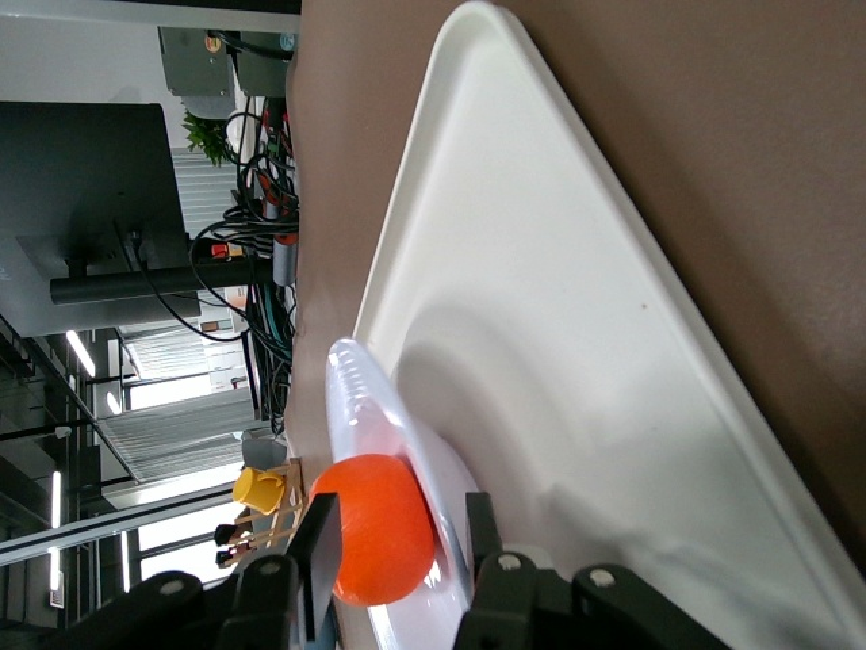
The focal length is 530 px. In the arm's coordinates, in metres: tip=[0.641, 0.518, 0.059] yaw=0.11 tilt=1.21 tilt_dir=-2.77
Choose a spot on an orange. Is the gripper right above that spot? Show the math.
Orange: at (383, 508)
Where the gripper would land: (439, 507)
Gap right in the image: about -0.033 m
Gap up in the image: about -0.022 m
Image right, in the arm's axes = (cos(yaw), sin(yaw)) = (cos(0.11), sin(0.11)) = (0.994, 0.110)
Image up, in the arm's axes = (-sin(yaw), cos(yaw)) = (-0.110, 0.994)
Move = gap right * image right + gap up * image up = -0.033 * (0.994, 0.110) + (-0.022) * (-0.110, 0.994) = (-0.030, -0.025) m
Goal = tip + move = (0.641, 0.518) + (-0.030, -0.025) = (0.611, 0.493) m
Length of the move = sqrt((-0.030)^2 + (-0.025)^2) = 0.039 m
Lined up (within 0.02 m)? 0.039 >= 0.02, so no
